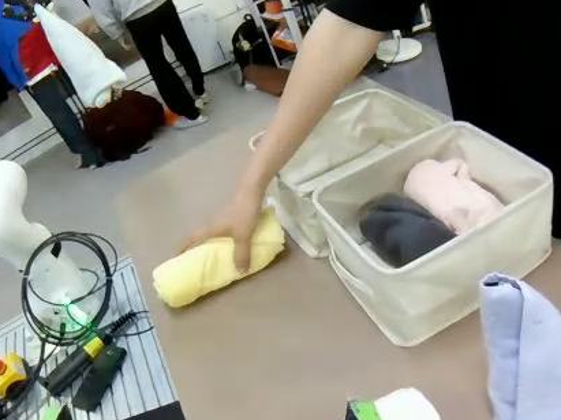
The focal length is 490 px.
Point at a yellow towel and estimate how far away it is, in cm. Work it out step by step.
Pixel: (204, 270)
Opposite edges: (158, 294), (281, 229)
Size in the image = sqrt((281 - 158)^2 + (294 - 229)^2) = 139 px
Real size ≈ 22.0 cm
Distance = focal length * real size / size in the image = 490 * 22.0 / 139 = 77.6 cm
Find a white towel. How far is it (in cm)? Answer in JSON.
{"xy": [103, 72], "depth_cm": 84.2}
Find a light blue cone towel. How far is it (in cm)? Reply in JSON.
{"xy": [552, 381], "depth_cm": 40.0}
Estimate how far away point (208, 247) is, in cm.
78.4
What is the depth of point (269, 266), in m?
0.814
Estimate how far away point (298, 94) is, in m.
0.666
